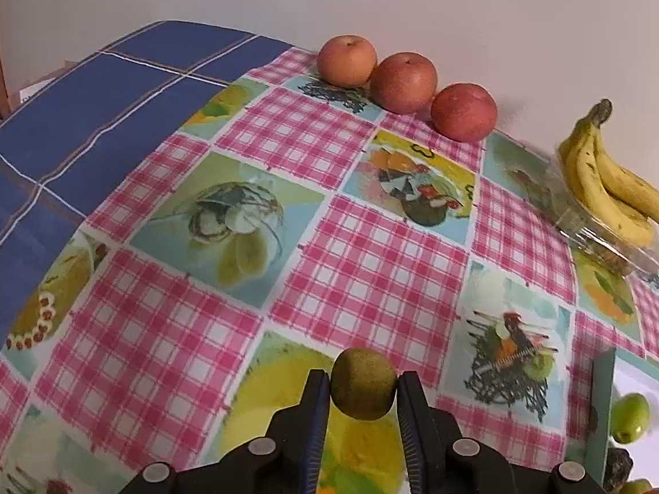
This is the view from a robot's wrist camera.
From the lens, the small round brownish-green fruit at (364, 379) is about 0.106 m away.
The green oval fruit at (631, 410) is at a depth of 0.215 m.
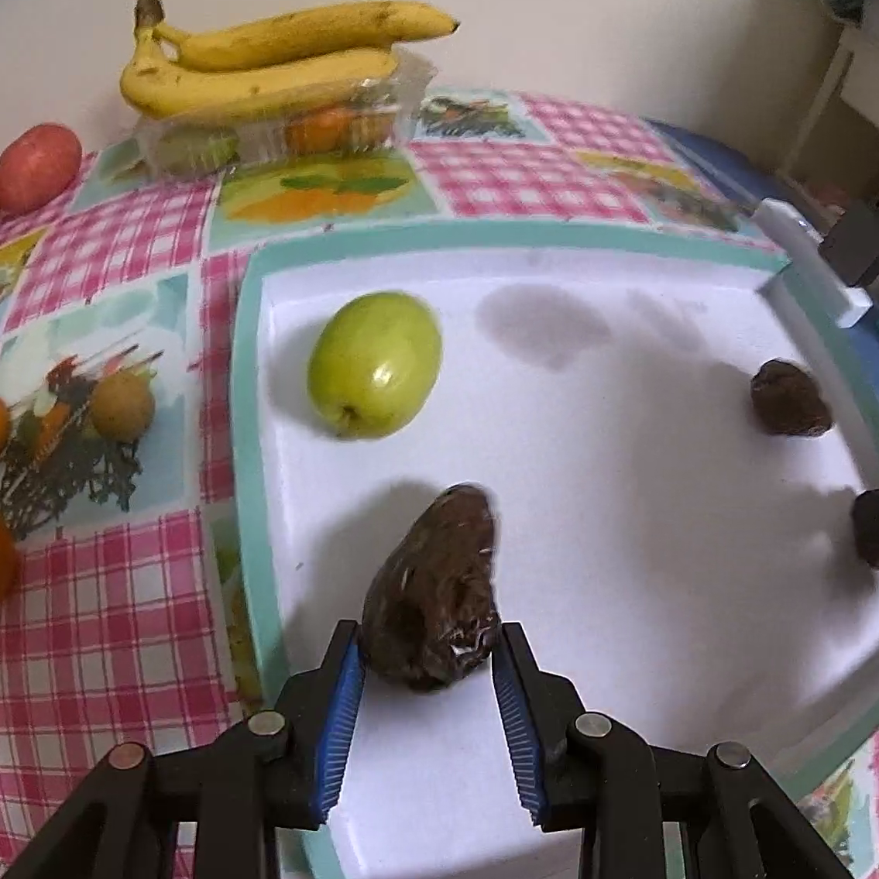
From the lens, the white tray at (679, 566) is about 0.147 m away.
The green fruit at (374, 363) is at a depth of 0.125 m.
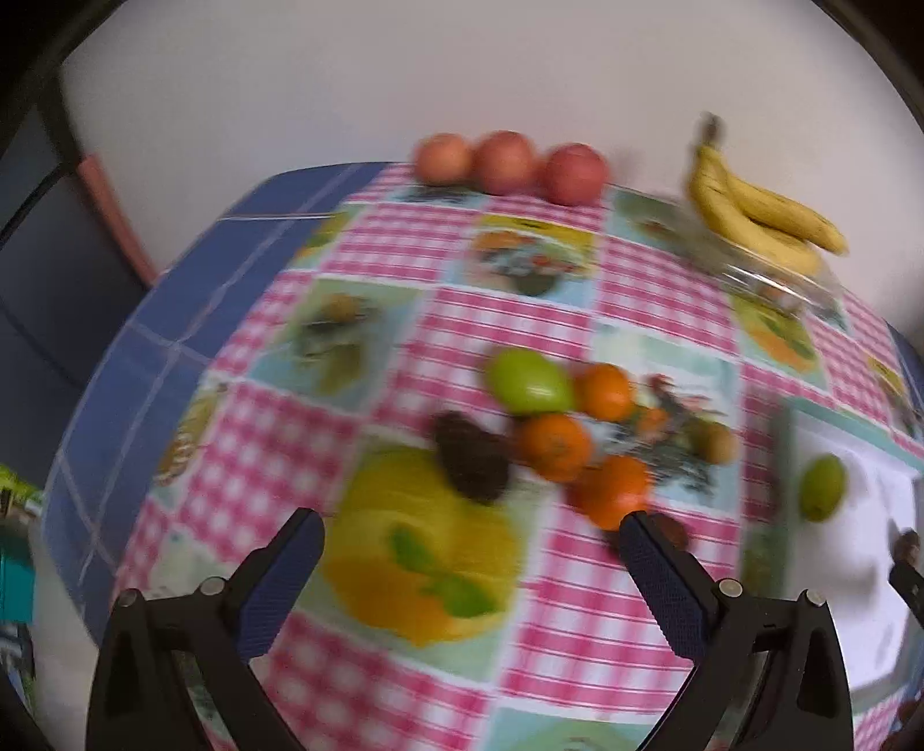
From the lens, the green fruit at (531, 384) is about 0.186 m away.
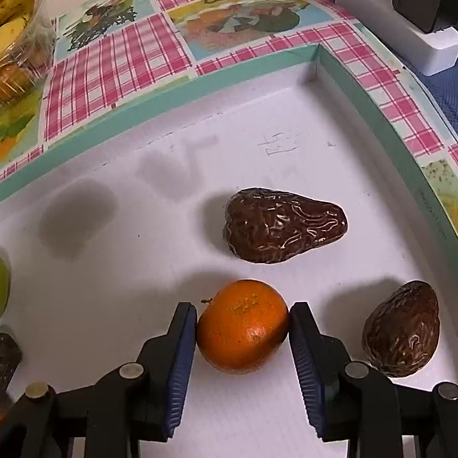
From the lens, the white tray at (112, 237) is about 0.166 m away.
